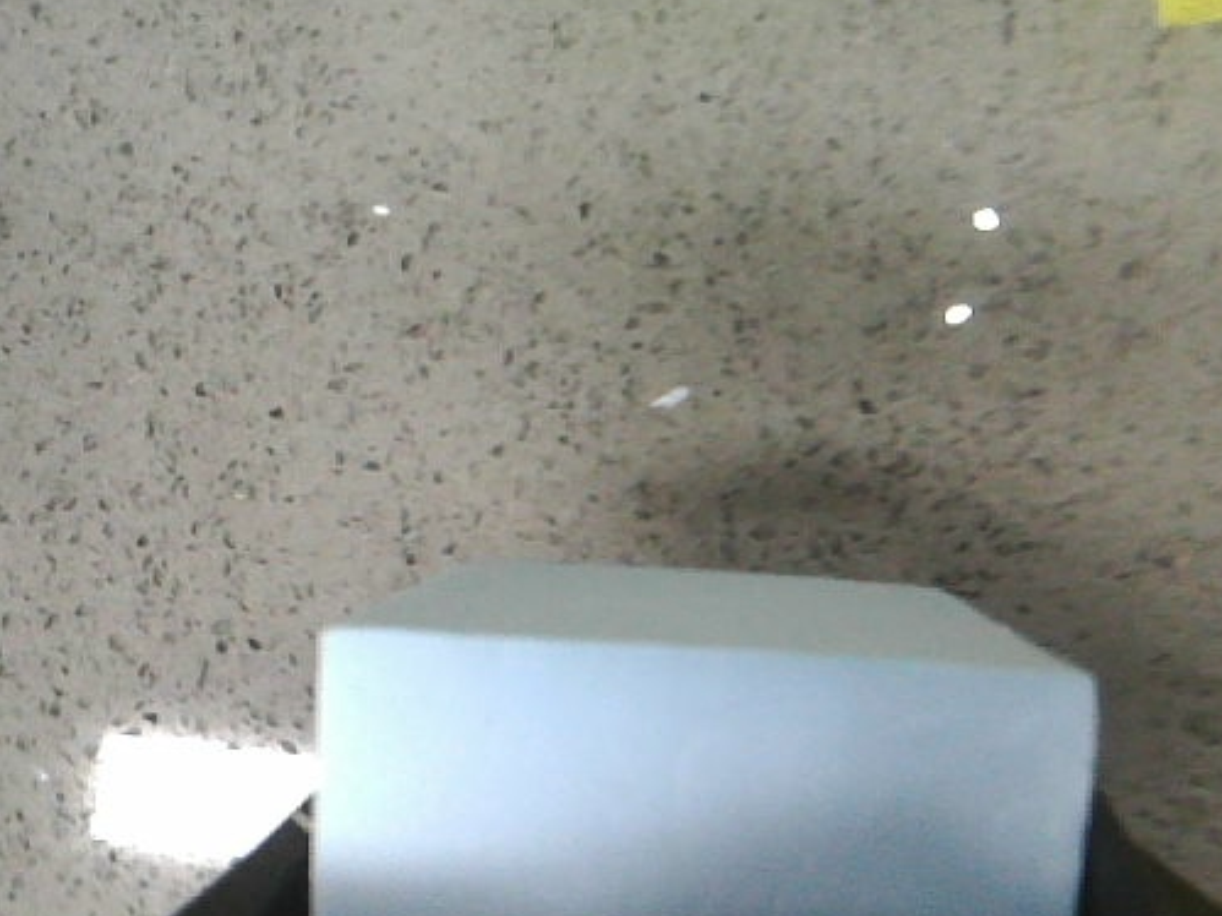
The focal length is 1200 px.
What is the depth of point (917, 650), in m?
0.096
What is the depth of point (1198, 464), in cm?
21.2
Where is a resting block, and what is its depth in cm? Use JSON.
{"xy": [696, 858], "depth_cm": 9.0}
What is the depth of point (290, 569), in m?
0.212
